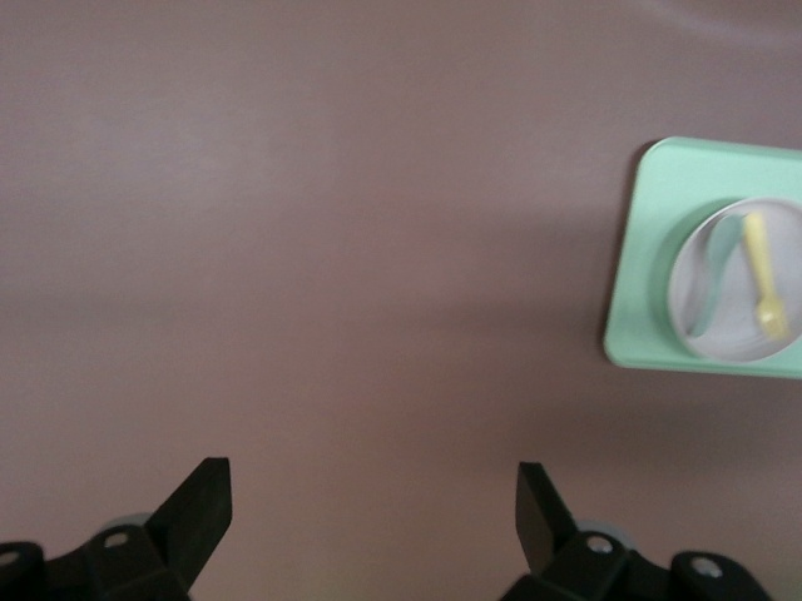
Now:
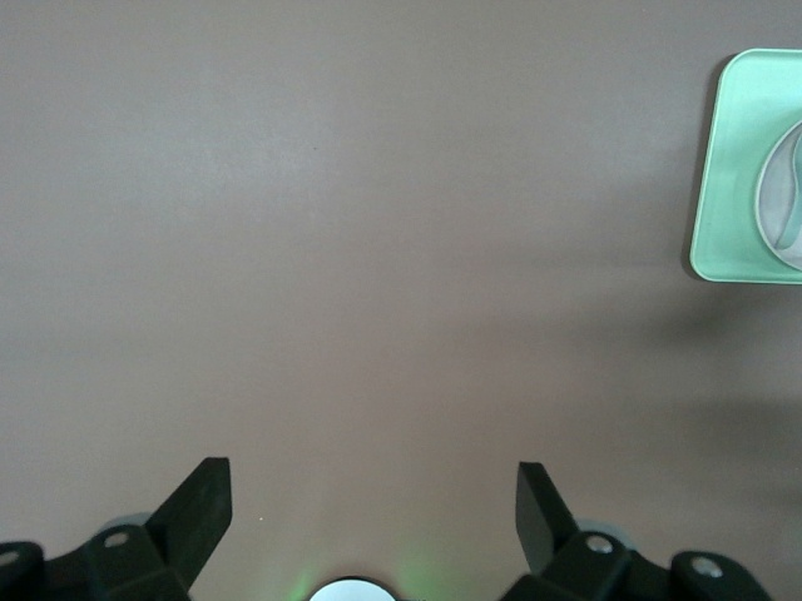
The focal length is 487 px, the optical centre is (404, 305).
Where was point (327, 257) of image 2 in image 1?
[220, 325]
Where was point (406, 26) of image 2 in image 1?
[312, 84]
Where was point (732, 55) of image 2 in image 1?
[652, 142]
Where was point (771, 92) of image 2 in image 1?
[688, 181]
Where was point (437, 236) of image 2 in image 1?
[341, 308]
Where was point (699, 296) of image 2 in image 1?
[612, 379]
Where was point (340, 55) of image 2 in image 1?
[237, 110]
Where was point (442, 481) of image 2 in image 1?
[342, 558]
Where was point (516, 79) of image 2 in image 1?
[431, 149]
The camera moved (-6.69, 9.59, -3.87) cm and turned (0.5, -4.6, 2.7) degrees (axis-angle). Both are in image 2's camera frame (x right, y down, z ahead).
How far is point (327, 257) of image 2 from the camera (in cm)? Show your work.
In image 1: (220, 325)
Lens distortion: small
Corrected for the turn = (220, 325) rotated by (-0.5, 4.6, -2.7) degrees = (265, 336)
Shift in y = 336 - 257 = 79 px
Pixels from centre = 336 - 305 = 31 px
Depth = (focal length * move down - pixels from centre * move ahead) / shift = (487 * 9.59 - 31 * (-3.87)) / 79 = (4670.33 - (-119.97)) / 79 = 4790.3 / 79 = 60.6 cm
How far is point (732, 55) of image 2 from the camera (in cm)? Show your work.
In image 1: (652, 142)
Lens distortion: small
Corrected for the turn = (652, 142) rotated by (-0.5, 4.6, -2.7) degrees = (694, 127)
Shift in y = 127 - 55 = 72 px
Pixels from centre = 127 - 305 = -178 px
Depth = (focal length * move down - pixels from centre * move ahead) / shift = (487 * 9.59 - (-178) * (-3.87)) / 72 = (4670.33 - 688.86) / 72 = 3981.47 / 72 = 55.3 cm
